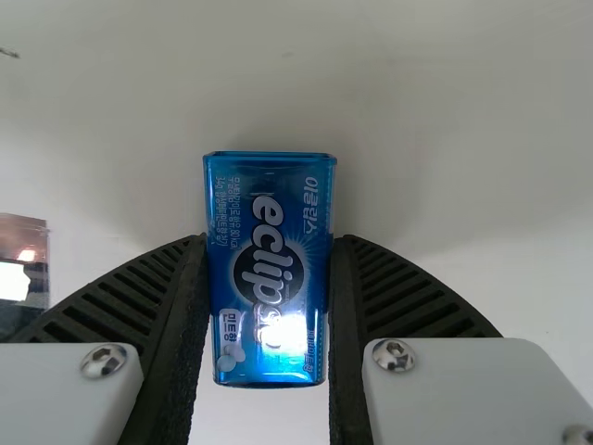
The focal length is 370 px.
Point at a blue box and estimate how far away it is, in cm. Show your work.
Position in the image: (269, 199)
Edge pixels: (265, 386), (270, 152)
Size in pixels = √((270 − 265)² + (386 − 152)²) = 234 px
Physical size ≈ 7.1 cm
Distance = focal length × physical size / size in pixels = 370 × 7.1 / 234 = 11.2 cm
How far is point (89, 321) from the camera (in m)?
0.078
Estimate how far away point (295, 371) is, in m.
0.112
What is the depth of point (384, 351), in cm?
6.3
